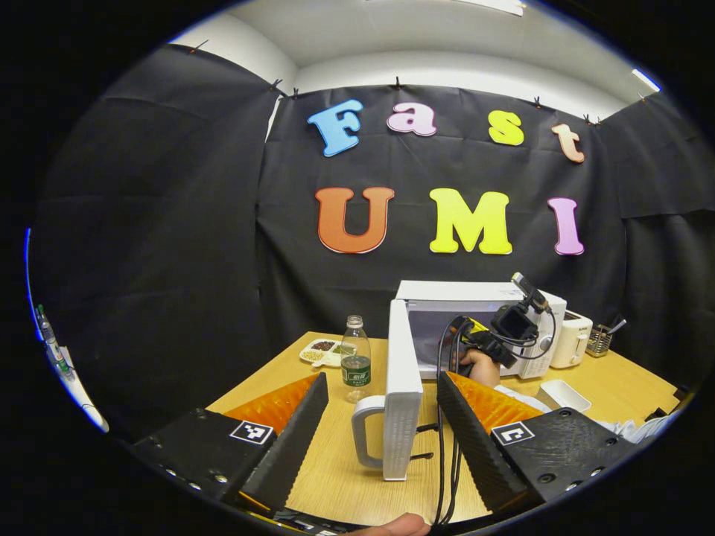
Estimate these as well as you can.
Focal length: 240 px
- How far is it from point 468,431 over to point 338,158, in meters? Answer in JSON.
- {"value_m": 1.038}
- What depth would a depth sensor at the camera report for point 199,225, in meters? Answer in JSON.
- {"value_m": 0.659}
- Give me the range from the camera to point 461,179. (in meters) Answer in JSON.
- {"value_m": 0.839}
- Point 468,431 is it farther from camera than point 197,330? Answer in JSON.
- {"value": false}
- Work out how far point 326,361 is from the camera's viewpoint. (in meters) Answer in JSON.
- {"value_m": 0.590}
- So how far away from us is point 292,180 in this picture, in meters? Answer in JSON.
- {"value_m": 0.911}
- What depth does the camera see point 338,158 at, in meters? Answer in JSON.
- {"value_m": 0.907}
